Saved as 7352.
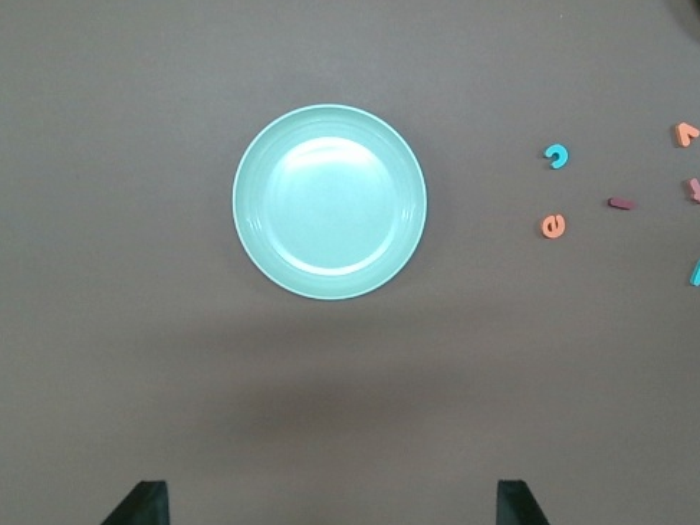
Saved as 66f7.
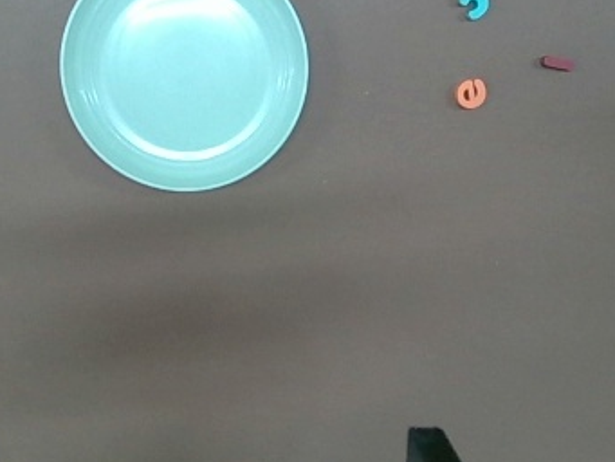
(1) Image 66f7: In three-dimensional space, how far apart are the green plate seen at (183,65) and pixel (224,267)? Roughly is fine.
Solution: 179 mm
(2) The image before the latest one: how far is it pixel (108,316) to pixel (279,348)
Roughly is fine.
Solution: 186 mm
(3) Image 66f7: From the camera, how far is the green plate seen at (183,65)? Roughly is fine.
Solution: 563 mm
